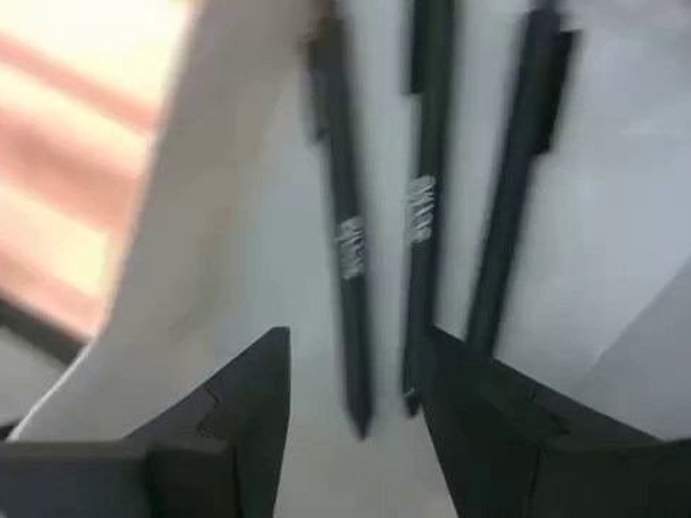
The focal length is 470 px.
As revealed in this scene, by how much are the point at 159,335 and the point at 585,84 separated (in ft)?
0.474

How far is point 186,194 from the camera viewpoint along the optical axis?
11.9 cm

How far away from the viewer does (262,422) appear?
71mm

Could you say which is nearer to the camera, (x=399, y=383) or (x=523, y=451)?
(x=523, y=451)

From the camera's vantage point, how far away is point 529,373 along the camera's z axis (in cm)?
15.5

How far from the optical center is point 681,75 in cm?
12.2

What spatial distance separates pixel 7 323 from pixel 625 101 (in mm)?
250

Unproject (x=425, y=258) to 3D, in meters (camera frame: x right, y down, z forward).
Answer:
(0.024, 0.000, 0.147)

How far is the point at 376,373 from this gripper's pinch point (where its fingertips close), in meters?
0.062

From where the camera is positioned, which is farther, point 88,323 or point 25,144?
point 88,323

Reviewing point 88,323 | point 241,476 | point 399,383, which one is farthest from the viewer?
point 88,323

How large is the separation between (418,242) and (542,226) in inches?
1.40

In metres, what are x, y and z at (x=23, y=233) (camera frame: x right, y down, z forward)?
(-0.135, -0.011, 0.185)

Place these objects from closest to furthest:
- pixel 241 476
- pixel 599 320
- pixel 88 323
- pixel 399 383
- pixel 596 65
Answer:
pixel 241 476 → pixel 596 65 → pixel 599 320 → pixel 399 383 → pixel 88 323

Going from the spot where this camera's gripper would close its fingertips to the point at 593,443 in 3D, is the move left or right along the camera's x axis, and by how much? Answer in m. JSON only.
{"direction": "right", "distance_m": 0.028}

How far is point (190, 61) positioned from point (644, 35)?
4.32 inches

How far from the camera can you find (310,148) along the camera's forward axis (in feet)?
0.482

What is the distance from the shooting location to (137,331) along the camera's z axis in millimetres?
133

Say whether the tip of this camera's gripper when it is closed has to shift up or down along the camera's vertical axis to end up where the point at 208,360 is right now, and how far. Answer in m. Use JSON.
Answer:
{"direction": "down", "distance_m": 0.021}

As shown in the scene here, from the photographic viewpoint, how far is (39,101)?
0.164 meters

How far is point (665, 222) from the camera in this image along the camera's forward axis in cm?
13.3

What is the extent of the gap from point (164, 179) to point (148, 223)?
1.2cm

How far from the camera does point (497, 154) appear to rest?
0.447 ft

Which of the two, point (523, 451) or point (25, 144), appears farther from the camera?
point (25, 144)

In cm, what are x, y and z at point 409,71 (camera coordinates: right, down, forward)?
(1.8, -5.3, 13.4)

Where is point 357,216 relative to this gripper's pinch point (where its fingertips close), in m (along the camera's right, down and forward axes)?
(0.002, -0.033, 0.040)
